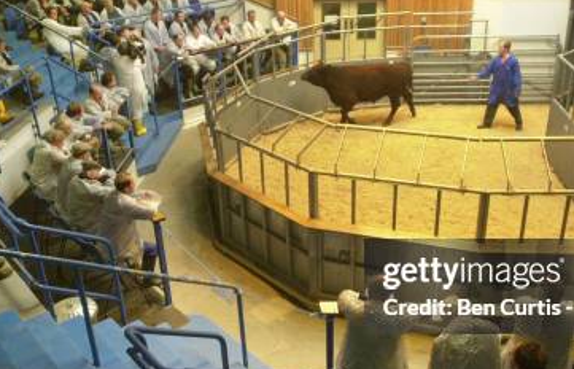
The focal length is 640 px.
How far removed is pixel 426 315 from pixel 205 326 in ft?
8.19

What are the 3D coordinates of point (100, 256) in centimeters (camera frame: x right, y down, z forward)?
(-206, 80, 710)

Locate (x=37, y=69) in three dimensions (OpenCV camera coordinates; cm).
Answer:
(-404, -186, 1032)

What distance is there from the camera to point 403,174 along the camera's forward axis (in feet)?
31.5

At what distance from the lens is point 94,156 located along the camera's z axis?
327 inches

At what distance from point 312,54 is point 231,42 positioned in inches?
120

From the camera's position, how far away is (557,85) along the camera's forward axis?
38.2 feet

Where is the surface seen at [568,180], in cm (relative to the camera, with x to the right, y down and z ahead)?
(396, -6, 911)

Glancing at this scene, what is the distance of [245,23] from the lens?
1377 cm

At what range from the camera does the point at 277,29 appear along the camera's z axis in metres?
13.7

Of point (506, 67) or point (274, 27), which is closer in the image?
point (506, 67)

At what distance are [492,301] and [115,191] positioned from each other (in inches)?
171

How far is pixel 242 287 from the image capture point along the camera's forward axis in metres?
8.40

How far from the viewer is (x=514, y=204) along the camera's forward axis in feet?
27.6

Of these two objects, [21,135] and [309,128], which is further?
[309,128]

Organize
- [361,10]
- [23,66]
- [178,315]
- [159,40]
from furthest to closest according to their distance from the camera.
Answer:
[361,10] → [159,40] → [23,66] → [178,315]

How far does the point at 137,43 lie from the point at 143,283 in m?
5.03

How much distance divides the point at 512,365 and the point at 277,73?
9.67 m

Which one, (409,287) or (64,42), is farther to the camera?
(64,42)

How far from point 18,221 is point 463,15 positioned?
11.0 metres

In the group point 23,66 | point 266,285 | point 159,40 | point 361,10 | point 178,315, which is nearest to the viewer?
point 178,315

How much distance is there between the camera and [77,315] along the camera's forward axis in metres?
6.10

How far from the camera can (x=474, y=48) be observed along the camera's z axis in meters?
14.0
